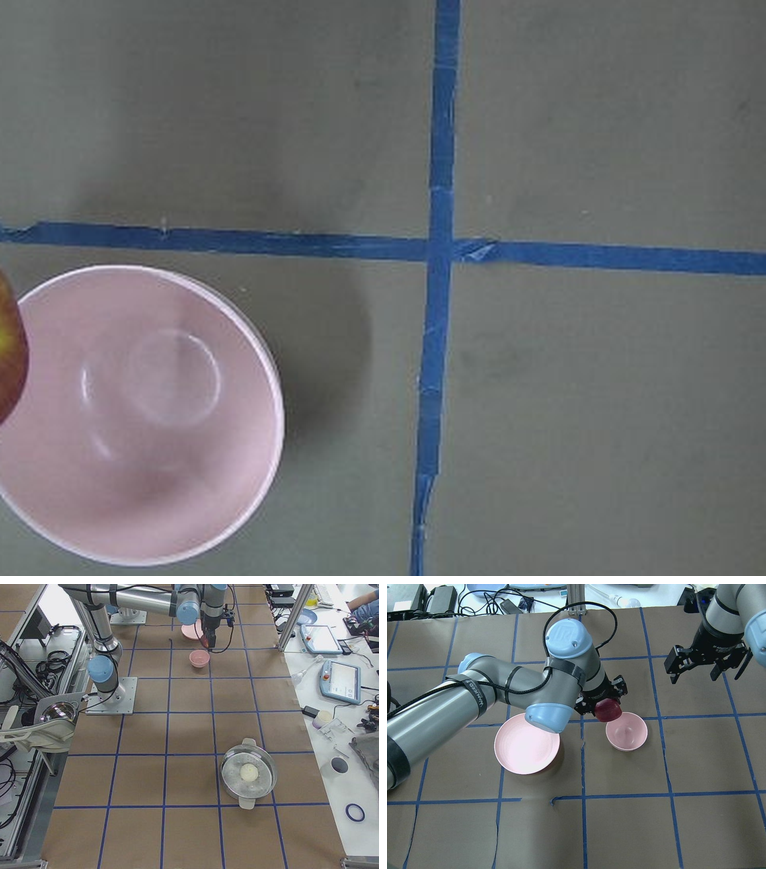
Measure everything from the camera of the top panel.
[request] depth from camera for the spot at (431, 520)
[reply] 407 millimetres from the camera.
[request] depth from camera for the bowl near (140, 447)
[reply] 410 millimetres from the camera.
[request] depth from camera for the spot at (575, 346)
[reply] 388 millimetres from the camera.
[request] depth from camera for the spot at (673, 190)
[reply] 373 millimetres from the camera.
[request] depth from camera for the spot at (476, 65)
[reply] 370 millimetres from the camera.
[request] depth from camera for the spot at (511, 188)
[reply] 378 millimetres from the camera.
